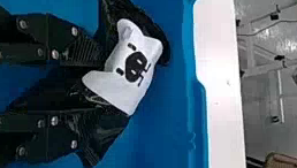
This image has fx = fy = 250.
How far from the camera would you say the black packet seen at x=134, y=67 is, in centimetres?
19.2cm
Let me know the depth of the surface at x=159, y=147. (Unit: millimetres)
224mm
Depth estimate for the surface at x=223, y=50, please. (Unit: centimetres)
37.5cm
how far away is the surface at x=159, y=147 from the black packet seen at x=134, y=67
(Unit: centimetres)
7.9cm
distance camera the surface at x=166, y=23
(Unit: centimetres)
23.6cm
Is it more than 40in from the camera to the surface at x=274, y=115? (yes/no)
Yes
